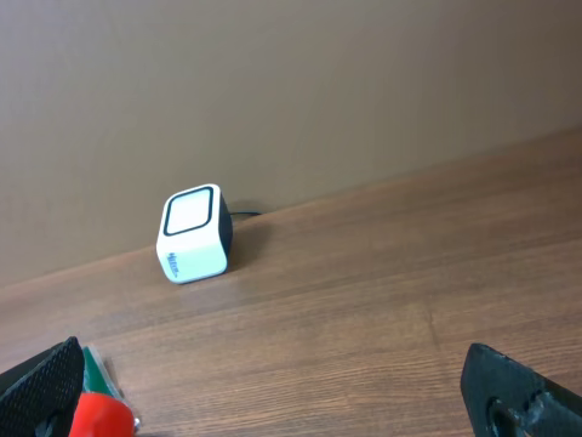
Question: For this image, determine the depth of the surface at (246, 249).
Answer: The estimated depth of the surface at (246, 249) from the camera is 55.8 cm.

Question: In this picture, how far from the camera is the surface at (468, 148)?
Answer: From the look of it, the surface at (468, 148) is 59.9 cm from the camera.

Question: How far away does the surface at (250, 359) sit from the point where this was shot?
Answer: The range from the camera to the surface at (250, 359) is 36.3 cm.

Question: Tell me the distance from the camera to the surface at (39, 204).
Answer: The image puts the surface at (39, 204) at a depth of 64.3 cm.

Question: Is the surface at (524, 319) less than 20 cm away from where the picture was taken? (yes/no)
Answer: No

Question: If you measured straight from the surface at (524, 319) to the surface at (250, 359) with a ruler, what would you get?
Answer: The distance separating the surface at (524, 319) and the surface at (250, 359) is roughly 23.1 cm.

